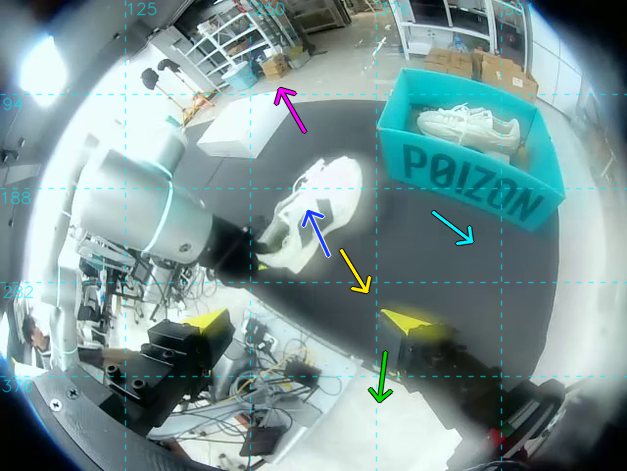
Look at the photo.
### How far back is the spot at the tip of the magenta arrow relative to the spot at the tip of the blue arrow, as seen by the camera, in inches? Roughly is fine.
82 inches

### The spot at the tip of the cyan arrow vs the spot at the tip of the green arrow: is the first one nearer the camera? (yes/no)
yes

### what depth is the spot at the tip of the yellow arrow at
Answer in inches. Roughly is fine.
15 inches

